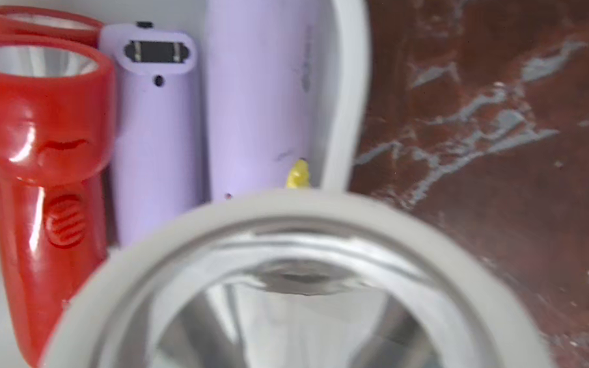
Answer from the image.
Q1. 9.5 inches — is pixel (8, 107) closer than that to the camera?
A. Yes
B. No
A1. A

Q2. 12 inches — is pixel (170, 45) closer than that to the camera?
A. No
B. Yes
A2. B

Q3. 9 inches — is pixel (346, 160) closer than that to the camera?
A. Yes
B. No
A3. A

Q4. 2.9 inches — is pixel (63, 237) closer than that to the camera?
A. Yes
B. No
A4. B

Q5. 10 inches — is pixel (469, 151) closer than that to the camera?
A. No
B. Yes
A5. B

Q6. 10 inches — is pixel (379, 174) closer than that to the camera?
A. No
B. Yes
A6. B

